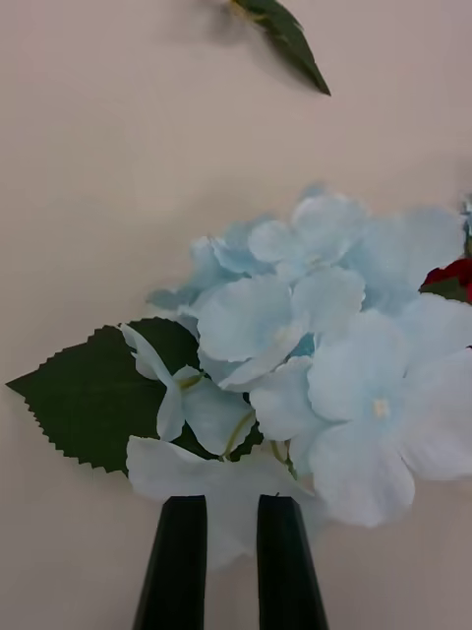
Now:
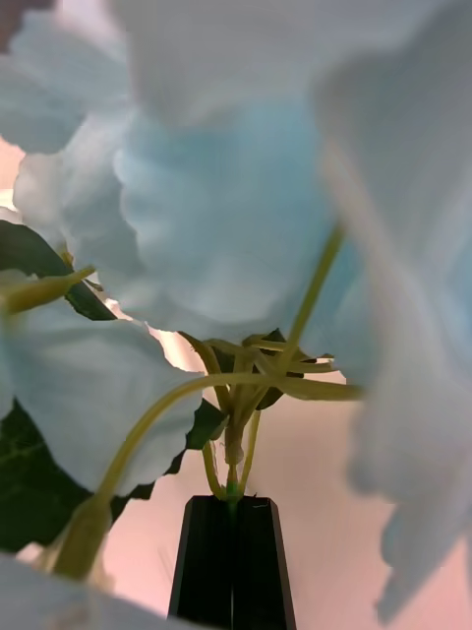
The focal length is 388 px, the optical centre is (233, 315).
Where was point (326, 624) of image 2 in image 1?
out of view
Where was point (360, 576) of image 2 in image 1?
out of view
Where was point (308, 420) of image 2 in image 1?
out of view
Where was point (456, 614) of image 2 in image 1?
out of view
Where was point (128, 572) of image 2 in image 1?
out of view
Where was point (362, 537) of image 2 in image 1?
out of view
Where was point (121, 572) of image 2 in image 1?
out of view
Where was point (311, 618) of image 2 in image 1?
out of view
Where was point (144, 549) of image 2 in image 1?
out of view
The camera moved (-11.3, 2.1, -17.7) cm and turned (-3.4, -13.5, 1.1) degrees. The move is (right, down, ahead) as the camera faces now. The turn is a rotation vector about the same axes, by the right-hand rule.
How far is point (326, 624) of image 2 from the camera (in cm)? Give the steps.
In image 1: out of view, so can't triangulate
Depth by eye ≈ 30.4 cm
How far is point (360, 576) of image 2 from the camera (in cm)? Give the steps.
In image 1: out of view, so can't triangulate
Depth by eye ≈ 31.7 cm
